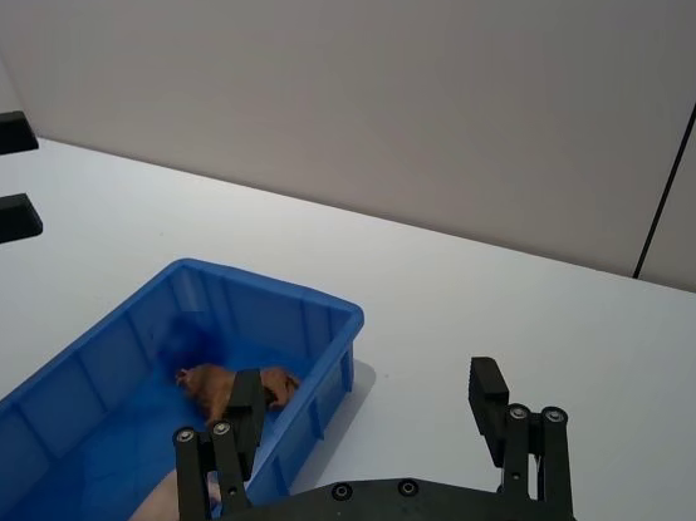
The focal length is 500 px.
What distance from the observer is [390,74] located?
0.504 m

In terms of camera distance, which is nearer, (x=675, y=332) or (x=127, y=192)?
(x=675, y=332)

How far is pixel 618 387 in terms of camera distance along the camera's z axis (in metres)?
0.386

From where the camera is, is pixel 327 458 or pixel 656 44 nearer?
pixel 327 458

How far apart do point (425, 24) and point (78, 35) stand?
1.715ft

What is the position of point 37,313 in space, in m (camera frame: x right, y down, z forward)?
(-0.311, 0.053, 0.494)

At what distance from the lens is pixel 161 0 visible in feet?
1.939

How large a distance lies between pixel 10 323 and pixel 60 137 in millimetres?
492

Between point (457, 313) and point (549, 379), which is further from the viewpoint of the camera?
point (457, 313)

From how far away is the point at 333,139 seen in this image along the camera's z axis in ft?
1.909

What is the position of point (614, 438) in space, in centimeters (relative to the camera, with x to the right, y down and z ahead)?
(19.0, 12.7, 35.1)

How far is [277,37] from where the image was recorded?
0.543 metres

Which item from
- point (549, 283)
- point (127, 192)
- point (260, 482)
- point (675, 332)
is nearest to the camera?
point (260, 482)

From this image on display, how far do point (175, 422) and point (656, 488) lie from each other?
1.103 feet

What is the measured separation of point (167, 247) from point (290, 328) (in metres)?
0.245

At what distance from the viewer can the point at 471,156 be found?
1.669 feet

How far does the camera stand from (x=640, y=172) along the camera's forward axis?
1.438 ft

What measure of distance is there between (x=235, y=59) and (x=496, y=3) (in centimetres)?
31.3

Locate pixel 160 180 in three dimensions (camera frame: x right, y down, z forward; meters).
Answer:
(-0.272, -0.117, 0.715)

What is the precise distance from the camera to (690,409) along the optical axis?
1.200 ft

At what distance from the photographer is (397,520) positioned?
10.8cm

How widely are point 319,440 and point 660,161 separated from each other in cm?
37.0

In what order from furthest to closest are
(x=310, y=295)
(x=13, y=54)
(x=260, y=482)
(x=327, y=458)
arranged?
1. (x=13, y=54)
2. (x=310, y=295)
3. (x=327, y=458)
4. (x=260, y=482)
